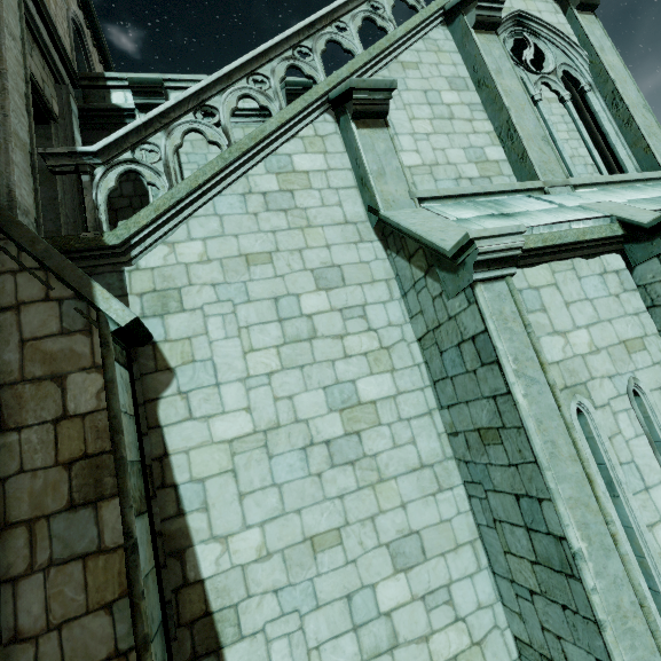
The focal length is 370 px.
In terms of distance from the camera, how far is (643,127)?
7.44 meters

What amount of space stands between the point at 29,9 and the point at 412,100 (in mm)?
6485

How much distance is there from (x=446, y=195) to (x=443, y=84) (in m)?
3.08

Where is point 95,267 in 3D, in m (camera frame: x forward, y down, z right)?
(4.61, -0.76, -2.87)

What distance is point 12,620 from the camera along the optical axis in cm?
291

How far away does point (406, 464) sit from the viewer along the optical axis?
4625 millimetres

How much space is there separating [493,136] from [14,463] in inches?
331

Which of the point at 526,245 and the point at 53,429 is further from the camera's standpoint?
the point at 526,245

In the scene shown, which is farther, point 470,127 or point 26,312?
point 470,127

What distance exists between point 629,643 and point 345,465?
2.96m

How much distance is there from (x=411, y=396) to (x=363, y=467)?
1.15 metres

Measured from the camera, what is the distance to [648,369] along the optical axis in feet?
15.3

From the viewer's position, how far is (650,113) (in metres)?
7.65

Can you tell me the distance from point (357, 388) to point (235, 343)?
1684mm

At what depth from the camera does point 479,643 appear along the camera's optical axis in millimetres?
4138

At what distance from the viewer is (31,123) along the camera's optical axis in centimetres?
529

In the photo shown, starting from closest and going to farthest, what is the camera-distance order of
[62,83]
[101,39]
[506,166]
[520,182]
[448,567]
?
1. [448,567]
2. [520,182]
3. [506,166]
4. [62,83]
5. [101,39]

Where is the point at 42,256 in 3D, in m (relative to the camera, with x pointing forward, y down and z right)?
(3.78, -0.74, -2.87)

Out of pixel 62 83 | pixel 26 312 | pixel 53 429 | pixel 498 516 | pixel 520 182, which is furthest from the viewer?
pixel 62 83

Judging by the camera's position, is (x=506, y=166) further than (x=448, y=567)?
Yes

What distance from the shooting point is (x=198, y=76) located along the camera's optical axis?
8.61m

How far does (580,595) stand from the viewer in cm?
310

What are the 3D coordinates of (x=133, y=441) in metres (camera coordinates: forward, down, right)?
(3.87, 1.16, -2.05)
